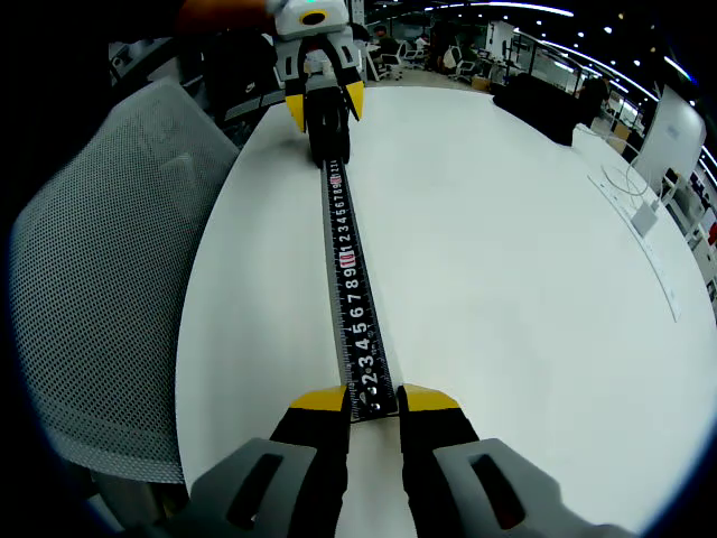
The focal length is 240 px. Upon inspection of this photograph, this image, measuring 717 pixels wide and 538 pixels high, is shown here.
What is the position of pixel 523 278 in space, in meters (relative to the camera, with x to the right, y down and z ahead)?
(0.124, 0.003, 0.160)

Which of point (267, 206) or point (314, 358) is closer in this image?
point (314, 358)

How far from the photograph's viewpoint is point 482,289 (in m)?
0.16

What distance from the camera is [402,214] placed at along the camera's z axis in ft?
0.66

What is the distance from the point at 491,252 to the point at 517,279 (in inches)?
1.22

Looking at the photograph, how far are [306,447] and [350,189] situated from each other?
200 millimetres

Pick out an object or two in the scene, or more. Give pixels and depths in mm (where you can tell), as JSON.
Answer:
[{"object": "grey mesh chair", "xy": [106, 291]}, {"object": "case", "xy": [326, 128], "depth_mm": 210}]

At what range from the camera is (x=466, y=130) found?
0.31 m

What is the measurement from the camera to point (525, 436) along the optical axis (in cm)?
9.9

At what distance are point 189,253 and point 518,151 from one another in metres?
0.47

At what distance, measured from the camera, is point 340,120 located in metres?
0.21

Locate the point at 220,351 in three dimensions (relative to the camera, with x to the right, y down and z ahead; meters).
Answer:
(-0.105, 0.055, 0.140)

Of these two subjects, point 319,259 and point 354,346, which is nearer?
point 354,346

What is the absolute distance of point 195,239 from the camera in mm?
223

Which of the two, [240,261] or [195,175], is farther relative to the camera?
[195,175]

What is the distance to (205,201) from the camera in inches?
9.68

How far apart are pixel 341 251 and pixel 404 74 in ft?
16.01

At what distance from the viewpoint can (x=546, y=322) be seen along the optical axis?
140mm
